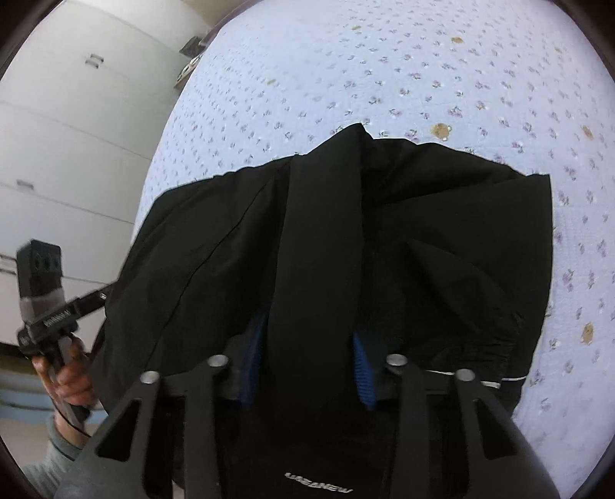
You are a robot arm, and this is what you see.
1. In this image, is the spot at (331,93) over 10cm away from the camera?
(1) Yes
(2) No
(1)
2. How far do you reckon the spot at (107,256) is from the spot at (128,133)?
(1) 70.8cm
(2) 258.6cm
(3) 135.3cm
(4) 37.1cm
(1)
3. Straight-line distance, the spot at (331,93) to the spot at (342,252)?
(1) 3.3cm
(2) 6.6cm
(3) 26.3cm
(4) 13.2cm
(3)
4. Am I right that the spot at (223,377) is closer to the camera than the spot at (446,230), or not?
(1) Yes
(2) No
(1)
5. Depth check: which is nearer the camera, the spot at (376,105) or the spot at (128,133)?
(1) the spot at (128,133)
(2) the spot at (376,105)
(2)
6. Is the spot at (107,256) out past 50cm from the camera?
(1) Yes
(2) No
(1)
